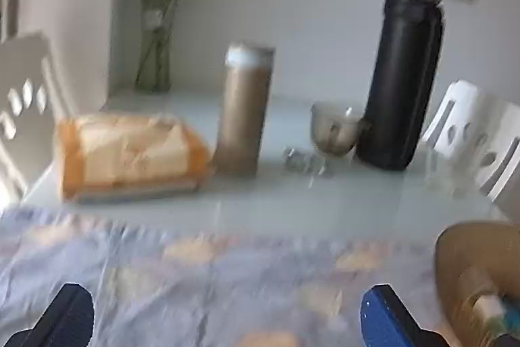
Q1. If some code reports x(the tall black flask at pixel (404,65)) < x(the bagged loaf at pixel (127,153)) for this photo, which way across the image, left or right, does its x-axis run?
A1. Left.

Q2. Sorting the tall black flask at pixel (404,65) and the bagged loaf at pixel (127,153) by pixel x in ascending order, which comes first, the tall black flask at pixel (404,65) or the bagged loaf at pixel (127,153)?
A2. The bagged loaf.

